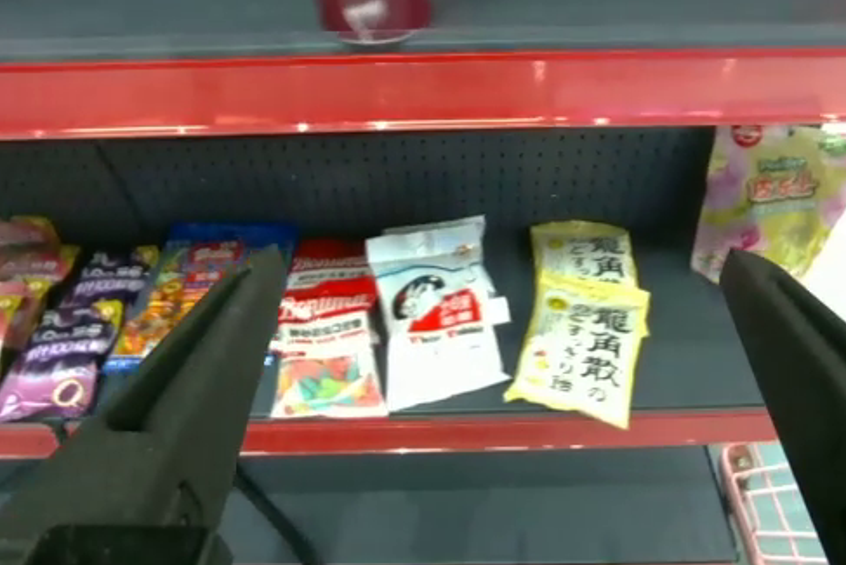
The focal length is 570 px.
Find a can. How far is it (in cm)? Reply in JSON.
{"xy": [376, 6], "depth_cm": 29.5}
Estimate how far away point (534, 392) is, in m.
0.61
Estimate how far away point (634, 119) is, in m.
0.32
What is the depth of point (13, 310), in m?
0.69
